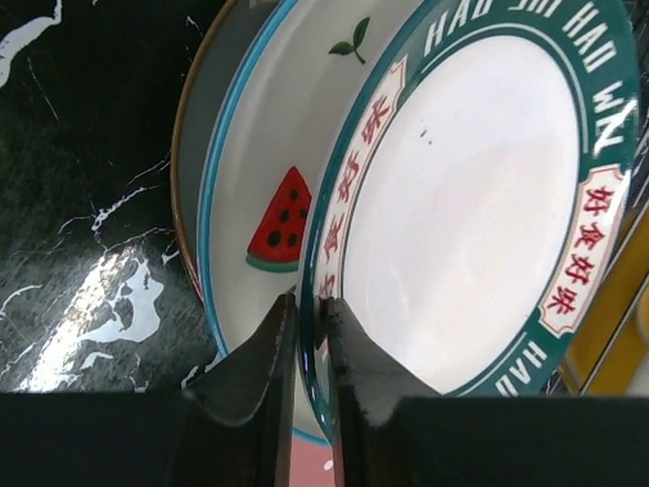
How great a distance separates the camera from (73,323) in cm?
21.3

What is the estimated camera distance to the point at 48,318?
0.681ft

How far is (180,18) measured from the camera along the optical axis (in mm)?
206

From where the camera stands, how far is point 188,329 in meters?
0.24

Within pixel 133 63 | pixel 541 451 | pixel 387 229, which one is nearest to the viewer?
pixel 541 451

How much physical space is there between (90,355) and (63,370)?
1.2 cm

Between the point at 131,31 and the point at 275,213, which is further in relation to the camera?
the point at 131,31

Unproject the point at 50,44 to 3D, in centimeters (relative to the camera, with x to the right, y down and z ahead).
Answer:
(-10.2, -7.5, 18.5)

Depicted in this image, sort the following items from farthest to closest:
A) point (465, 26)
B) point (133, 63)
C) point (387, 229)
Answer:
point (133, 63)
point (387, 229)
point (465, 26)

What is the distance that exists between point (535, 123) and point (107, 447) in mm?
207

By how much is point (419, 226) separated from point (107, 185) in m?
0.13

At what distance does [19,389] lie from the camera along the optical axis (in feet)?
0.69

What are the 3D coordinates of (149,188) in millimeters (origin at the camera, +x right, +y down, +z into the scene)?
(-76, -24, 216)

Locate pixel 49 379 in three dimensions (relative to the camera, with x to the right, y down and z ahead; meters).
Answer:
(-0.119, 0.059, 0.214)

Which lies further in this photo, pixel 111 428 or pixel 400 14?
pixel 400 14

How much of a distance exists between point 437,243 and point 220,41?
11.0 centimetres

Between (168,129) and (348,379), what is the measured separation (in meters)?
0.16

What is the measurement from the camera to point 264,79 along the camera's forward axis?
139mm

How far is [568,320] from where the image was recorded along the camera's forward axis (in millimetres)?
235

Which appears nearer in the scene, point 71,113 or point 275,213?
point 275,213

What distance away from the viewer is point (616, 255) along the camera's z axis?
1.036 feet

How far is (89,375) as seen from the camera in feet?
0.73

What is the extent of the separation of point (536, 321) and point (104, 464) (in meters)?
0.24
